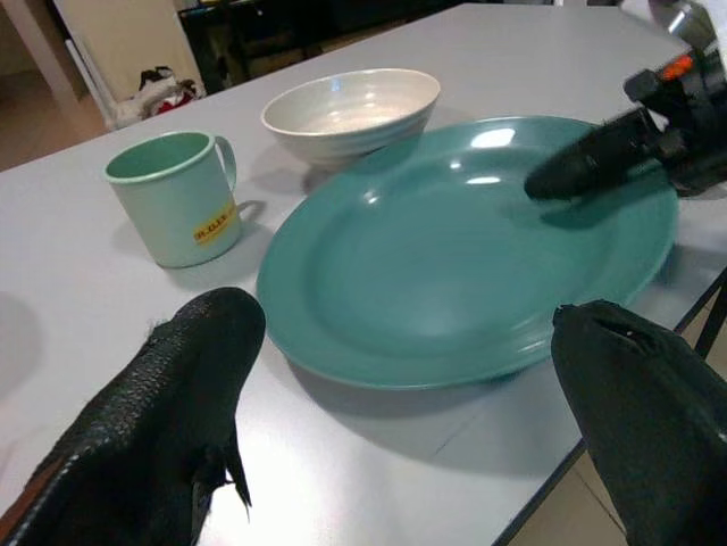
please estimate depth for the spot at pixel x=252, y=222 -> 38.1 cm
Say how far the spot at pixel x=410, y=512 is from the plate near x=453, y=249. -> 16.0 cm
Is it the case that the spot at pixel x=660, y=457 is closer to the camera than the plate near x=453, y=249? Return a boolean. -> True
